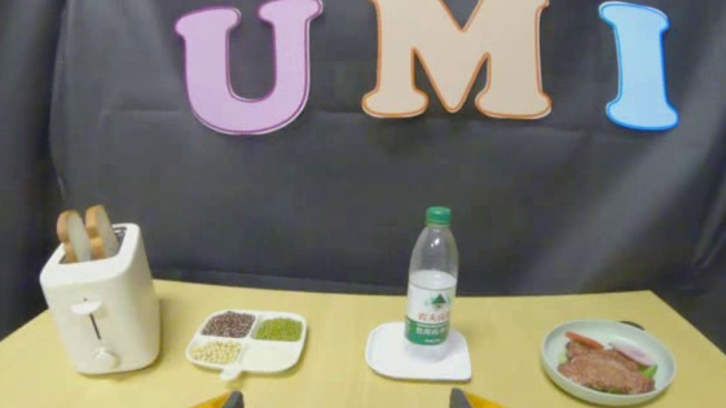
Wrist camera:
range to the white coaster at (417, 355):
0.487 metres
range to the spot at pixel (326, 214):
0.729 metres
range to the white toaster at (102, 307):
0.376 metres
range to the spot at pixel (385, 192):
0.715 metres
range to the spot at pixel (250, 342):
0.486 metres
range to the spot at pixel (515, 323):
0.610 metres
